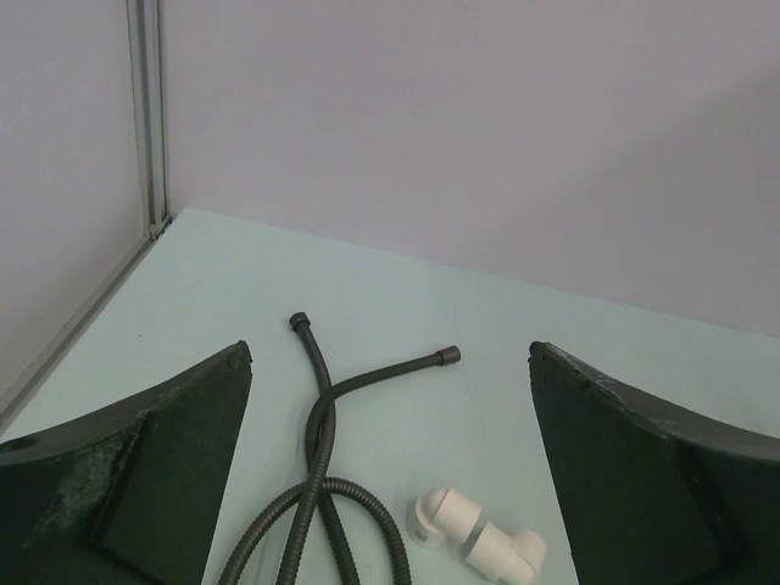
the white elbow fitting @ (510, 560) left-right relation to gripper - right
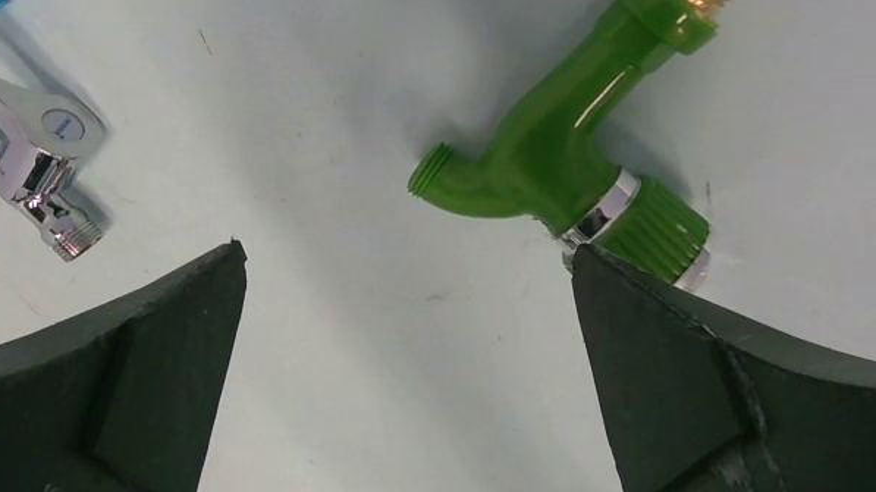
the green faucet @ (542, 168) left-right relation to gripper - right
